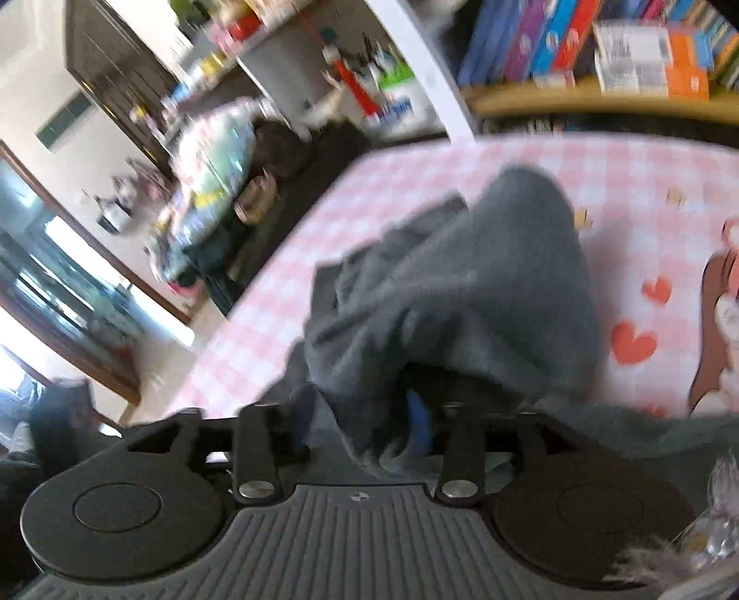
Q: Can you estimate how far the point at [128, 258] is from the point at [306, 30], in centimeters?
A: ~213.6 cm
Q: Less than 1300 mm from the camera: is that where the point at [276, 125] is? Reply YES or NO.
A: YES
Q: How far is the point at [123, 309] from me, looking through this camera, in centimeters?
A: ~274.8 cm
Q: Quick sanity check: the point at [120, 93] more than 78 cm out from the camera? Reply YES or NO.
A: YES
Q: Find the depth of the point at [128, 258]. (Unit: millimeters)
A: ~2088 mm
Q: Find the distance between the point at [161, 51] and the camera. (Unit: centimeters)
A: ~95.2 cm
